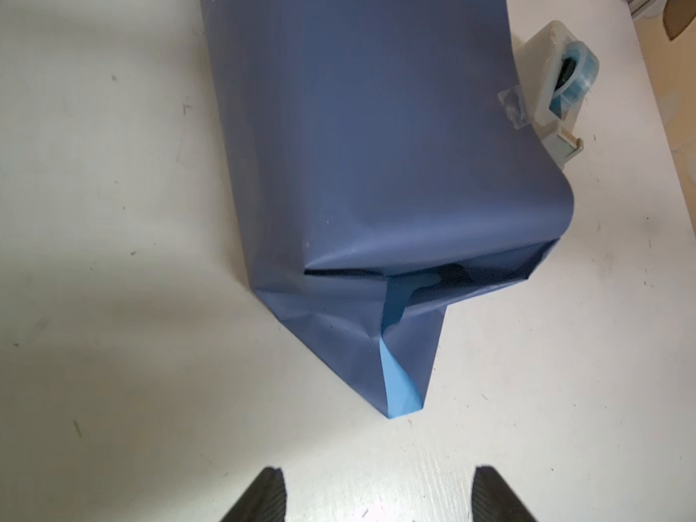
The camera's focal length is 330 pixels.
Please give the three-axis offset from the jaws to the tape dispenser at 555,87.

right by 14.6 cm, up by 10.8 cm and forward by 25.7 cm

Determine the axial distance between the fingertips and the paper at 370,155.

roughly 6.5 cm

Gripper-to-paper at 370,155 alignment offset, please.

left by 0.4 cm and up by 7.6 cm

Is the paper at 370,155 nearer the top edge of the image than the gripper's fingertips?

yes

